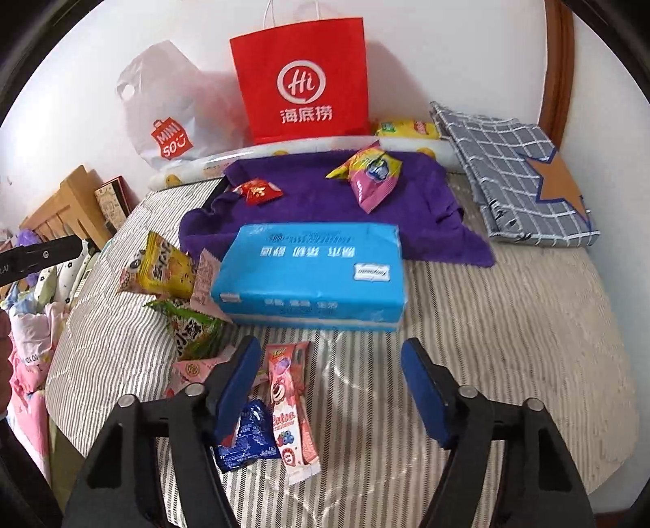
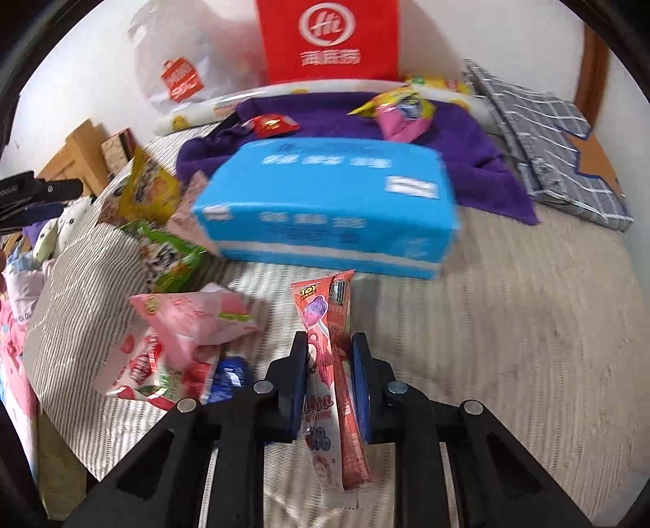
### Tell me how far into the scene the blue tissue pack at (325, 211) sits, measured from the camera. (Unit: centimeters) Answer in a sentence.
Its depth is about 12.5 centimetres.

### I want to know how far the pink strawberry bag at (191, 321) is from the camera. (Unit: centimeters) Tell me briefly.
11.0 centimetres or so.

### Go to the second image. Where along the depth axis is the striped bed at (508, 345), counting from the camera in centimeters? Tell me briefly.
12.9 centimetres, roughly.

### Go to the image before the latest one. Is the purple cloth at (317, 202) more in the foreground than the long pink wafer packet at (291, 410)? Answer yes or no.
No

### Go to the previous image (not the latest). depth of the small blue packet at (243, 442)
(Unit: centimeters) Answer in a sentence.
The camera is 14.8 centimetres from the small blue packet at (243, 442).

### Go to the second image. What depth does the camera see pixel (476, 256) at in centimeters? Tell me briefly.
Close to 16.9 centimetres.

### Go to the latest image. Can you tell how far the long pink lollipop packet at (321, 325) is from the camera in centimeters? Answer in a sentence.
The depth is 10.8 centimetres.

